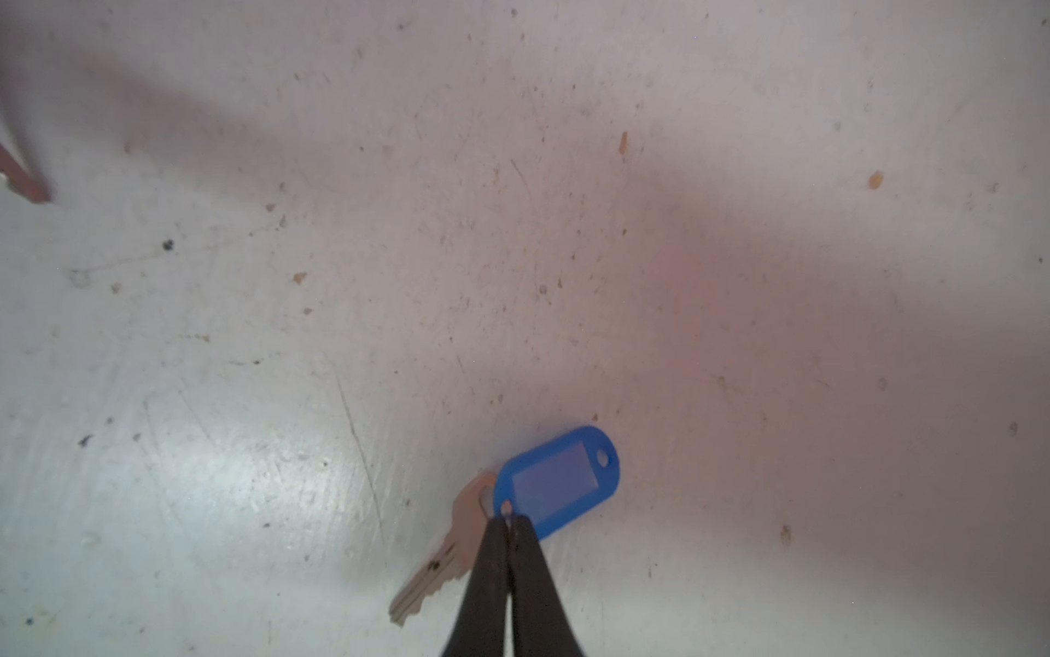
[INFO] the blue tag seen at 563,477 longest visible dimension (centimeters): 4.0
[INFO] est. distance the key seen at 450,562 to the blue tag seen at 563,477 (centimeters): 4.5
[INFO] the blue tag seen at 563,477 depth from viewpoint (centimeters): 11.8
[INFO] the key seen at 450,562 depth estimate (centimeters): 11.8
